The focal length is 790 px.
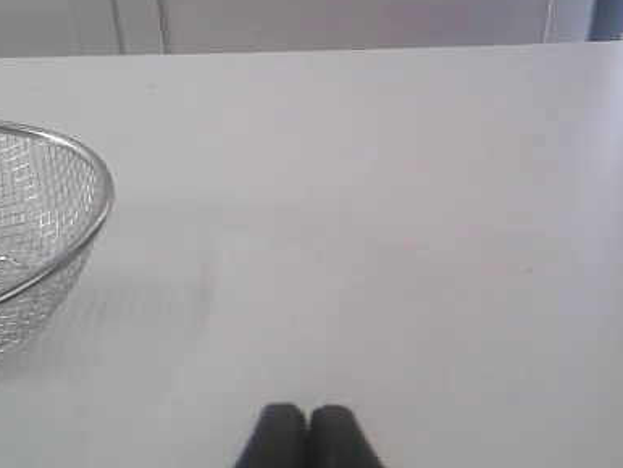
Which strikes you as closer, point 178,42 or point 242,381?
point 242,381

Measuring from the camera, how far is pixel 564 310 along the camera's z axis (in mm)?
397

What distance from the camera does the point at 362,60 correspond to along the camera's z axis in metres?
0.69

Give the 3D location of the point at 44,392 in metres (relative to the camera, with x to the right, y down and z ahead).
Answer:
(-0.118, 0.070, 0.348)

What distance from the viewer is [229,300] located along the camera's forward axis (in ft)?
1.33

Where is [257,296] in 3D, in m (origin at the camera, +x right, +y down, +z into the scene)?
(-0.028, 0.032, 0.407)

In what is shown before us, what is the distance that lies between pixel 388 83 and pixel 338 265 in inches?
10.43

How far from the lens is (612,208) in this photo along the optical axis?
0.48 metres

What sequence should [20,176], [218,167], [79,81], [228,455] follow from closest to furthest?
[228,455] → [20,176] → [218,167] → [79,81]

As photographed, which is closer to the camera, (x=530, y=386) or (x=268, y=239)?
(x=530, y=386)

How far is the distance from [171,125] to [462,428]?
0.34m

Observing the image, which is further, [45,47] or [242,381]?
[45,47]

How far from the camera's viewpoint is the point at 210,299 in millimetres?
405

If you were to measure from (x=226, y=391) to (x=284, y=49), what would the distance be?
0.81 metres

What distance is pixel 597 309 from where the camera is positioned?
1.307 ft

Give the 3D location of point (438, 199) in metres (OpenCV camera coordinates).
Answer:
(0.078, -0.021, 0.490)

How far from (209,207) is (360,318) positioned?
13.9cm

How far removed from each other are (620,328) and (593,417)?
0.218ft

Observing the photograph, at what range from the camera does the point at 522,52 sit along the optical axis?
70.7 centimetres

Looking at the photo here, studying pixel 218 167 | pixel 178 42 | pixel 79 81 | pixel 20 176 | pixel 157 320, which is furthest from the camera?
pixel 178 42

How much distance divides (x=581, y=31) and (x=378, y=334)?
2.708ft

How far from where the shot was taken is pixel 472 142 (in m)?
0.56

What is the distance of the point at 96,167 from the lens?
0.39 m
